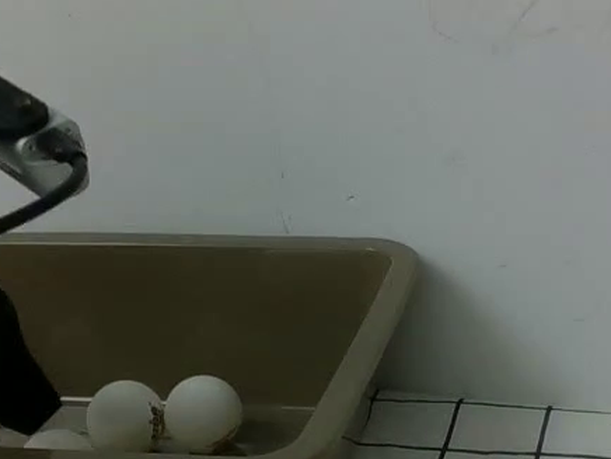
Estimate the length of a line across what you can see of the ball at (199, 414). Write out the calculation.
Actual span ~ 3.9 cm
Edges: (163, 414), (241, 414)
Span in the image = 241 - 163 = 78 px
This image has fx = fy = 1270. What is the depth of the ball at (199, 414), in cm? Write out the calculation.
Depth = focal length * actual span / span in the image = 1270 * 3.9 / 78 = 63.5 cm
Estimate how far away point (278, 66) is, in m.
0.63
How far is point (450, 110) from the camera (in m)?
0.61
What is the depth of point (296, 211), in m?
0.67
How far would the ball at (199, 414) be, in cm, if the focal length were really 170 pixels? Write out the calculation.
Depth = focal length * actual span / span in the image = 170 * 3.9 / 78 = 8.5 cm
